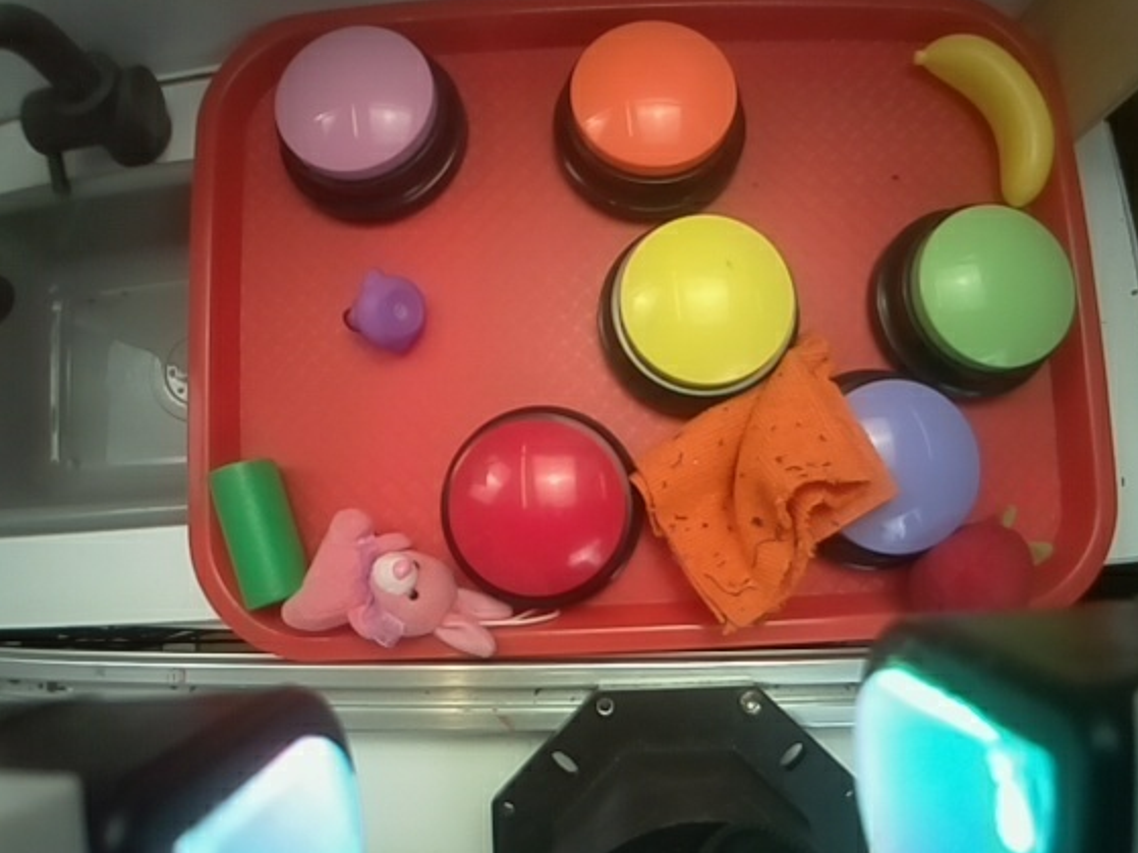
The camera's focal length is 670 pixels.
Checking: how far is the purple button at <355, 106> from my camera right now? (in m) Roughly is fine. 0.28 m
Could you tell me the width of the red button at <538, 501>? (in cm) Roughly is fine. 8 cm
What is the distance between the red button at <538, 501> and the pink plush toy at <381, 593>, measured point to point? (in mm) 73 mm
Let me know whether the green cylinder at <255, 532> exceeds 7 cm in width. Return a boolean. false
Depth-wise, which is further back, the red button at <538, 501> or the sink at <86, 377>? the sink
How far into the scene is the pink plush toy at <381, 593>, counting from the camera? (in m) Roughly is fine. 0.27 m
